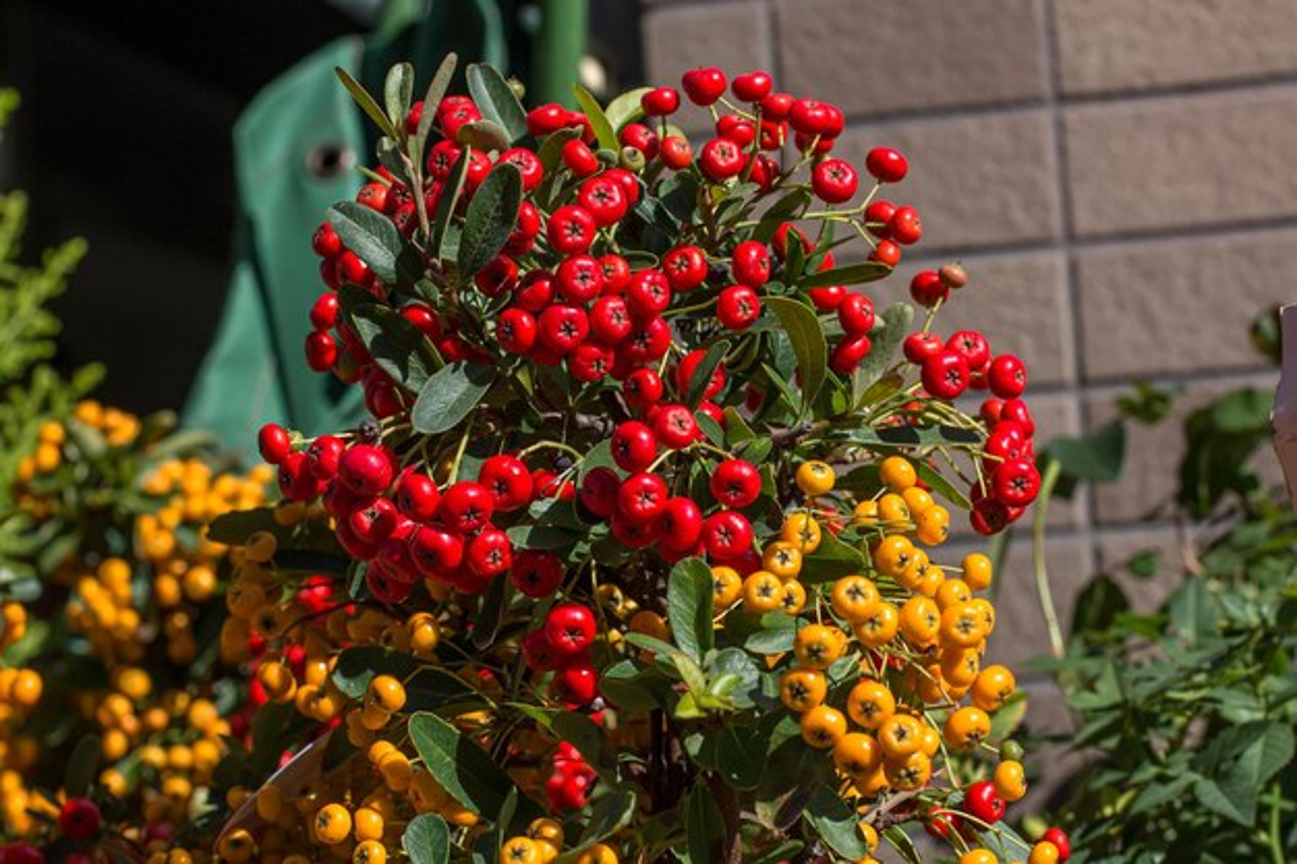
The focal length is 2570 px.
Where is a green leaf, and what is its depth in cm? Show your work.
Position in the image: (460, 765)
Edges: (411, 717), (533, 807)
Span in the image = √((533 - 411)² + (807 - 717)²) = 152 px
Actual span ≈ 2.5 cm
Depth = focal length · actual span / span in the image = 2570 · 2.5 / 152 = 42.3 cm
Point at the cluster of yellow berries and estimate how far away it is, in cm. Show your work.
Position in the image: (883, 630)
Edges: (825, 465), (925, 784)
Span in the image = √((925 - 825)² + (784 - 465)²) = 334 px
Actual span ≈ 5.5 cm
Depth = focal length · actual span / span in the image = 2570 · 5.5 / 334 = 42.3 cm
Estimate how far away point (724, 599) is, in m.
0.419
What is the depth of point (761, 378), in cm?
46.0
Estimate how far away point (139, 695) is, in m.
0.602
